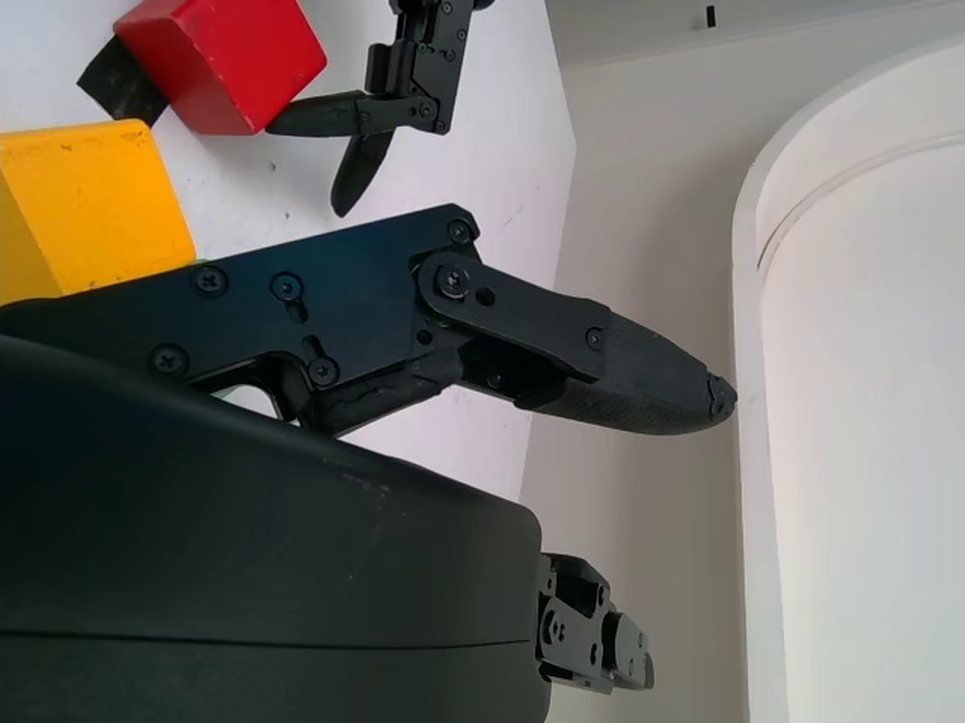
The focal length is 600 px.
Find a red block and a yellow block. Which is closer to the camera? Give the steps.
Red block: pixel (229, 61), depth: about 22.4 cm
Yellow block: pixel (92, 219), depth: about 17.2 cm
Depths: 17.2 < 22.4
Closer to the camera: yellow block
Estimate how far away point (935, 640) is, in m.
0.704
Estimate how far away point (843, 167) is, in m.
1.120
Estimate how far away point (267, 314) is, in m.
0.075
